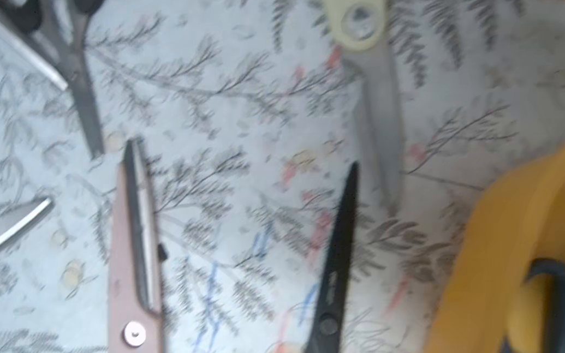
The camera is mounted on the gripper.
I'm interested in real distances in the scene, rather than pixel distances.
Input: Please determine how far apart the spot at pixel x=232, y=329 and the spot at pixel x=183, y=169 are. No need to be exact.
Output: Approximately 8 centimeters.
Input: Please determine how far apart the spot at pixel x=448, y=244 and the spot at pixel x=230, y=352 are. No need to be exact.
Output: Approximately 12 centimeters.
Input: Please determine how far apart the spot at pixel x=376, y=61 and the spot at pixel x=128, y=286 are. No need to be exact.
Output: Approximately 16 centimeters.
